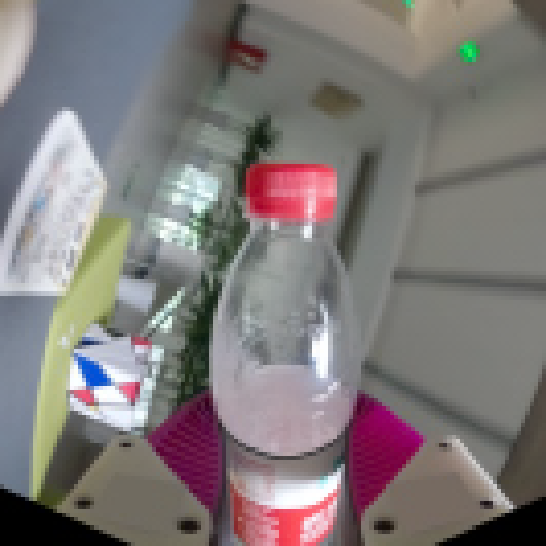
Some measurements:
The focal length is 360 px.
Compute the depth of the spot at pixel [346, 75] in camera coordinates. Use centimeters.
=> 444.5 cm
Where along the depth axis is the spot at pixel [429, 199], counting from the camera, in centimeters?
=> 407.5 cm
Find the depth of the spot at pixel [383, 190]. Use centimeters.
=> 511.6 cm
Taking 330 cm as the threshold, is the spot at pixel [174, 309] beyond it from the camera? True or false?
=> true
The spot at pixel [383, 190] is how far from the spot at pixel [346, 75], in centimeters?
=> 179.7 cm
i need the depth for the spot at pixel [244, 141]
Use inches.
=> 247.0 in
